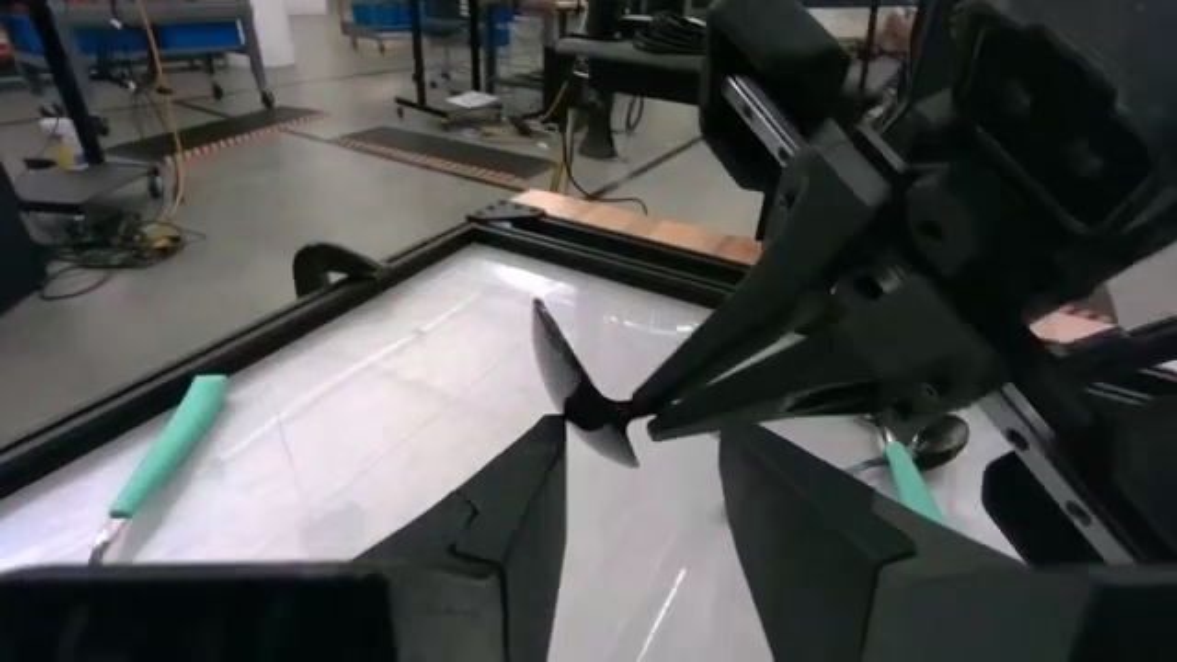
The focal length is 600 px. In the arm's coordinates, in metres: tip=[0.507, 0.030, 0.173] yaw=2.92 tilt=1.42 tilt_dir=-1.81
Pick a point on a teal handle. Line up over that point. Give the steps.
Teal handle: at (194, 416)
Where the gripper would land: below the picture
Error right in the picture ~ -0.229 m
Error up in the picture ~ 0.189 m
Picture right, in the arm's axes = (cos(yaw), sin(yaw)) = (cos(2.92), sin(2.92)) = (-0.976, 0.220)
Picture up, in the arm's axes = (-sin(yaw), cos(yaw)) = (-0.220, -0.976)
Move = error right * picture right + error up * picture up = -0.229 * (-0.976, 0.220) + 0.189 * (-0.220, -0.976) = (0.182, -0.235) m
Target = tip + move = (0.507, 0.030) + (0.182, -0.235) = (0.689, -0.205) m
Length of the move = sqrt(0.182**2 + (-0.235)**2) = 0.297 m
Lined up to begin with (within 0.02 m)? 0.297 >= 0.02, so no
